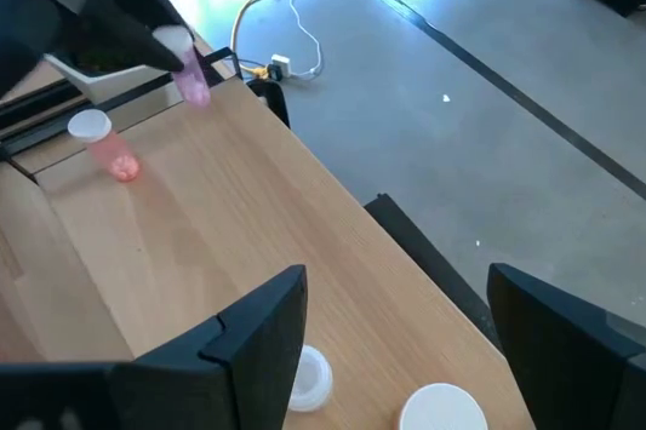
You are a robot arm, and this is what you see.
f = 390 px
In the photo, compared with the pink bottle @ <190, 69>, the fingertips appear lower.
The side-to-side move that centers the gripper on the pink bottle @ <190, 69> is 6.2 inches to the left.
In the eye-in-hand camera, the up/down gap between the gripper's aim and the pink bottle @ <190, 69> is 2.1 inches up.
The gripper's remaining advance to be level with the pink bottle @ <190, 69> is 9.8 inches.
